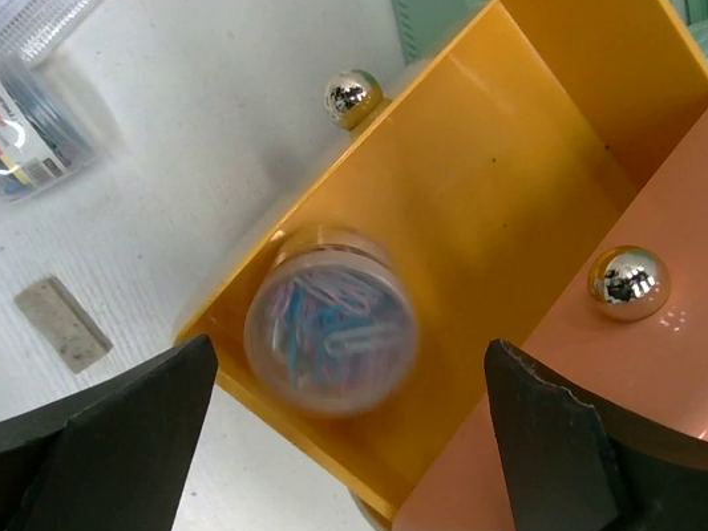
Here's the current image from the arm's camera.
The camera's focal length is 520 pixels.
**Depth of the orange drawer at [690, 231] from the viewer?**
16.4 cm

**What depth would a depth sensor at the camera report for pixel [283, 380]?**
18.3 cm

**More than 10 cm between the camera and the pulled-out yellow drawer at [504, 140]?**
yep

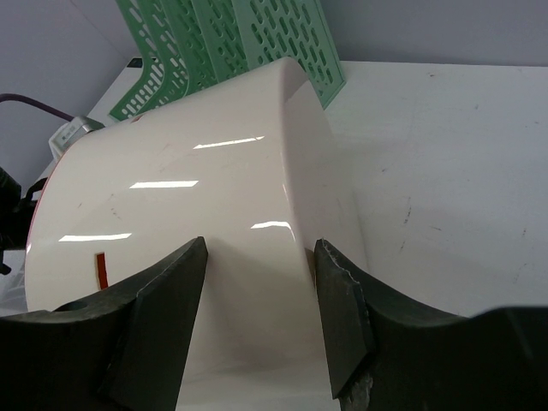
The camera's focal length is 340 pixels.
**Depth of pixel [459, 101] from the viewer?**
40.9 cm

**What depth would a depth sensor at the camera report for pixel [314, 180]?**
17.8 cm

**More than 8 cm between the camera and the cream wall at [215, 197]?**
yep

